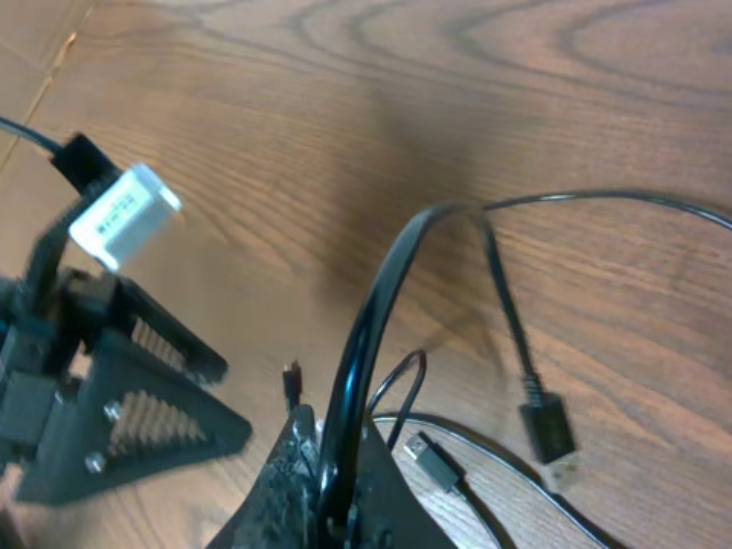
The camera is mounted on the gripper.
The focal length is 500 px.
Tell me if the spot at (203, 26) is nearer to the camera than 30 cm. No
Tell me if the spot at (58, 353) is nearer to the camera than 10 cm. No
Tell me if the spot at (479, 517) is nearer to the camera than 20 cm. No
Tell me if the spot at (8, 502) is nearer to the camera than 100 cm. Yes
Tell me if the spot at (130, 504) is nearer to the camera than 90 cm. Yes
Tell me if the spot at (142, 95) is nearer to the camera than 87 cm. Yes
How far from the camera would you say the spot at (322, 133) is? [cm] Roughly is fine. 46 cm
